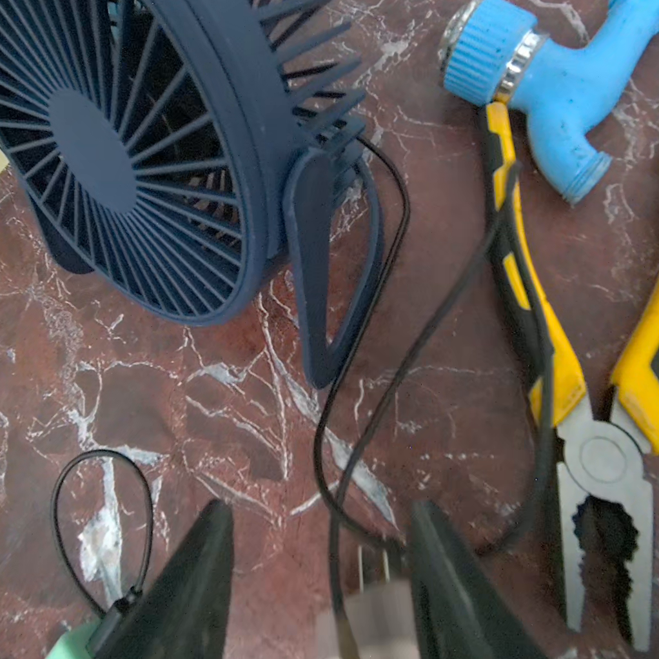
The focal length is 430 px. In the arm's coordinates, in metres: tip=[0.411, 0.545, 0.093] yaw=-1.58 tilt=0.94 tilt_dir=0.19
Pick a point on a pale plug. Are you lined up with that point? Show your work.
Pale plug: at (369, 616)
Going straight down, the gripper lands at: (372, 513)
Gap right in the image ≈ -0.003 m
Gap up in the image ≈ -0.029 m
Image right, in the arm's axes = (cos(yaw), sin(yaw)) = (cos(-1.58), sin(-1.58)) = (-0.009, -1.000)
Image up, in the arm's axes = (-sin(yaw), cos(yaw)) = (1.000, -0.009)
Move = gap right × image right + gap up × image up = -0.003 × (-0.009, -1.000) + (-0.029) × (1.000, -0.009) = (-0.029, 0.003) m
New position = tip + move = (0.411, 0.545) + (-0.029, 0.003) = (0.382, 0.548) m
Distance to move = √((-0.029)² + 0.003²) = 0.029 m
Lined up (within 0.02 m)? 0.029 ≥ 0.02, so no
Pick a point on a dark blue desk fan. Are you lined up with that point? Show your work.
Dark blue desk fan: at (111, 146)
Going straight down, the gripper lands at: (372, 513)
Gap right in the image ≈ -0.057 m
Gap up in the image ≈ 0.090 m
Image right, in the arm's axes = (cos(yaw), sin(yaw)) = (cos(-1.58), sin(-1.58)) = (-0.009, -1.000)
Image up, in the arm's axes = (-sin(yaw), cos(yaw)) = (1.000, -0.009)
Move = gap right × image right + gap up × image up = -0.057 × (-0.009, -1.000) + 0.090 × (1.000, -0.009) = (0.091, 0.056) m
New position = tip + move = (0.411, 0.545) + (0.091, 0.056) = (0.502, 0.601) m
Distance to move = √(0.091² + 0.056²) = 0.107 m
Lined up (within 0.02 m)? 0.107 ≥ 0.02, so no
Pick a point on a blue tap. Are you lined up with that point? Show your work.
Blue tap: at (559, 68)
Going straight down, the gripper lands at: (372, 513)
Gap right in the image ≈ 0.086 m
Gap up in the image ≈ 0.147 m
Image right, in the arm's axes = (cos(yaw), sin(yaw)) = (cos(-1.58), sin(-1.58)) = (-0.009, -1.000)
Image up, in the arm's axes = (-sin(yaw), cos(yaw)) = (1.000, -0.009)
Move = gap right × image right + gap up × image up = 0.086 × (-0.009, -1.000) + 0.147 × (1.000, -0.009) = (0.146, -0.087) m
New position = tip + move = (0.411, 0.545) + (0.146, -0.087) = (0.557, 0.458) m
Distance to move = √(0.146² + (-0.087)²) = 0.170 m
Lined up (within 0.02 m)? 0.170 ≥ 0.02, so no
